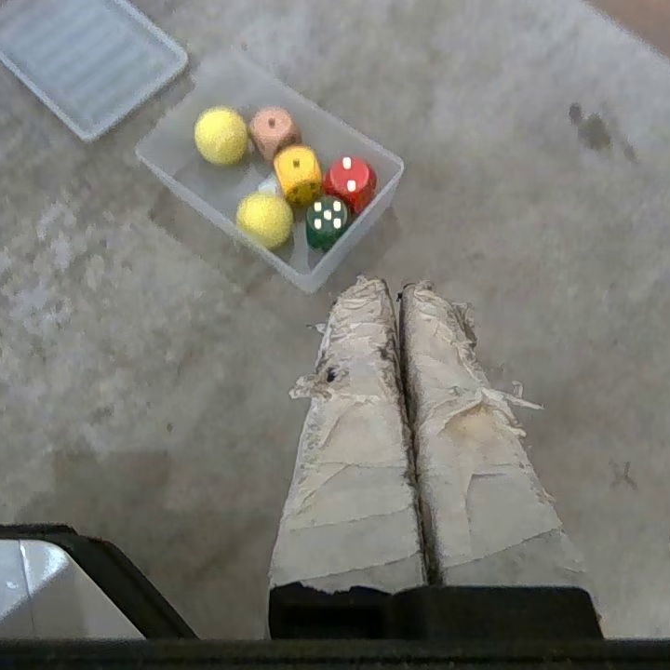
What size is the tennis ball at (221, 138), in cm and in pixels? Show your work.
Real span ≈ 6.8 cm
Opposite edges: (221, 106), (221, 165)
Apparent span = 165 - 106 = 59 px
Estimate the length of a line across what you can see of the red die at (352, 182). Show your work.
Real span ≈ 5.8 cm
Opposite edges: (331, 165), (371, 197)
Apparent span = √((371 - 331)² + (197 - 165)²) = 51 px
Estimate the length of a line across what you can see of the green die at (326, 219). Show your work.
Real span ≈ 5.8 cm
Opposite edges: (307, 239), (344, 202)
Apparent span = √((344 - 307)² + (239 - 202)²) = 52 px
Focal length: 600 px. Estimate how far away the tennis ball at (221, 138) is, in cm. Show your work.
Distance = focal length × real span / apparent span = 600 × 6.8 / 59 = 69.2 cm
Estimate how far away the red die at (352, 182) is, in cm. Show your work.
Distance = focal length × real span / apparent span = 600 × 5.8 / 51 = 68.2 cm
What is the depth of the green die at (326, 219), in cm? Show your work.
Distance = focal length × real span / apparent span = 600 × 5.8 / 52 = 66.9 cm
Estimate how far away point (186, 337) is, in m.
0.687
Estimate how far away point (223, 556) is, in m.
0.615
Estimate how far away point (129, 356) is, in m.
0.683
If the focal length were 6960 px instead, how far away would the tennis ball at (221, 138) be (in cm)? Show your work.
Distance = focal length × real span / apparent span = 6960 × 6.8 / 59 = 802.2 cm
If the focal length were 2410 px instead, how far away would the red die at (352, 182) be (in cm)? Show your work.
Distance = focal length × real span / apparent span = 2410 × 5.8 / 51 = 274.1 cm
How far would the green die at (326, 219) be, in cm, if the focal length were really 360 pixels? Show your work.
Distance = focal length × real span / apparent span = 360 × 5.8 / 52 = 40.2 cm
